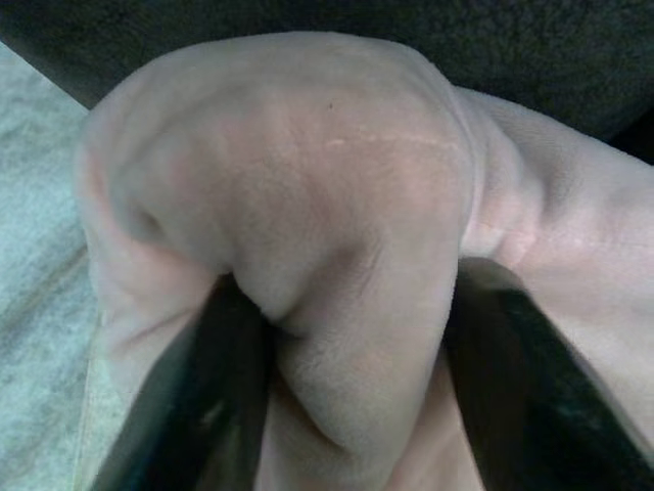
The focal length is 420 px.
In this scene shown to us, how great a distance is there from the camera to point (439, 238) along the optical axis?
0.210 ft

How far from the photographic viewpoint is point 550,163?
0.097m

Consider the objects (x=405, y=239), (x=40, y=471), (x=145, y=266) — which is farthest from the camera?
(x=40, y=471)

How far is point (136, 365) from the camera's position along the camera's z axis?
0.339 feet

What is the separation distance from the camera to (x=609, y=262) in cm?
9.6

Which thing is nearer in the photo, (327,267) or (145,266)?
(327,267)

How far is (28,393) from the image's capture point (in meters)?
0.338

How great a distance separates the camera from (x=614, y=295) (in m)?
0.097

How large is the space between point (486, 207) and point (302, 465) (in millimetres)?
65

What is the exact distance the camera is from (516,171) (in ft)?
0.309

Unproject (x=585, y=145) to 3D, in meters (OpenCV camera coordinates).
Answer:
(0.062, -0.023, 0.100)

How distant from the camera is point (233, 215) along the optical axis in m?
0.062

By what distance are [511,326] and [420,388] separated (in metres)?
0.019

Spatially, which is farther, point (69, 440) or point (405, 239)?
point (69, 440)

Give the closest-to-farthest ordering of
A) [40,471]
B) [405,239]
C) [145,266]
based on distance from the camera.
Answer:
[405,239]
[145,266]
[40,471]

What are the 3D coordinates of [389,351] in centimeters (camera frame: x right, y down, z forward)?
(0.9, 1.7, 6.4)

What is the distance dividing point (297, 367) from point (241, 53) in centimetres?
5.3

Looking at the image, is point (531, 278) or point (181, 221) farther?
point (531, 278)

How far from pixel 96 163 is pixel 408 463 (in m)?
0.089

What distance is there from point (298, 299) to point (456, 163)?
0.033m

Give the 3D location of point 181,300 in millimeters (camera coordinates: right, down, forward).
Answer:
(-34, 13, 93)

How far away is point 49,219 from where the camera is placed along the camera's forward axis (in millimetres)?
375
